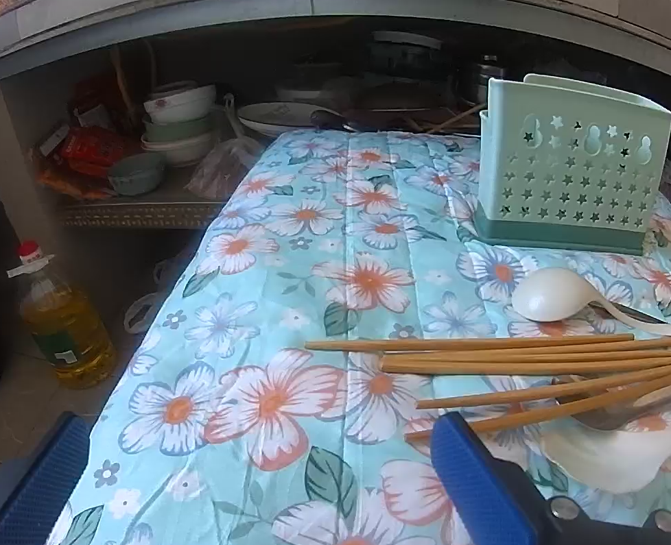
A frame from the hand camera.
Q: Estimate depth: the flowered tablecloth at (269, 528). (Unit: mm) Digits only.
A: 155
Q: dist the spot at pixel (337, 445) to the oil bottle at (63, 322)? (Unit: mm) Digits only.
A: 744
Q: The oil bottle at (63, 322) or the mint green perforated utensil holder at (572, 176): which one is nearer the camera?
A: mint green perforated utensil holder
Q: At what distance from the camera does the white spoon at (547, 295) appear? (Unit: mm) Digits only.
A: 262
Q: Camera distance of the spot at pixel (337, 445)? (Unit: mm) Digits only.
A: 188
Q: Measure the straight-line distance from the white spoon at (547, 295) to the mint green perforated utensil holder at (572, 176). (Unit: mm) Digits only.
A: 122
